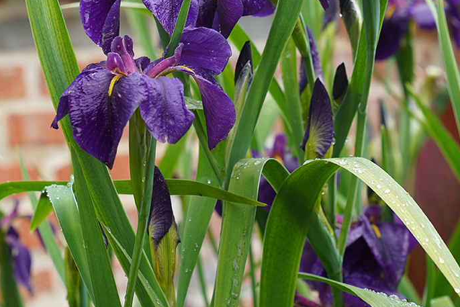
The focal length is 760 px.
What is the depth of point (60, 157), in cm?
143.7
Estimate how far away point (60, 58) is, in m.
0.527
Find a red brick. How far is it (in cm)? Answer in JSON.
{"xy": [33, 129], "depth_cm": 144.0}
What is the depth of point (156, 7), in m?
0.504
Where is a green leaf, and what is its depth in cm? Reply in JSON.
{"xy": [193, 230], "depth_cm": 57.4}
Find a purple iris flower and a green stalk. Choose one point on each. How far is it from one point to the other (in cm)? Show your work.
Purple iris flower: pixel (147, 93), depth ≈ 47.4 cm
Green stalk: pixel (145, 197), depth ≈ 49.3 cm
Difference across the image ≈ 6.8 cm
Depth difference = 49.3 - 47.4 = 1.9 cm
Straight-line distance = sqrt(difference across the image^2 + depth difference^2) = sqrt(6.8^2 + 1.9^2) = 7.1 cm
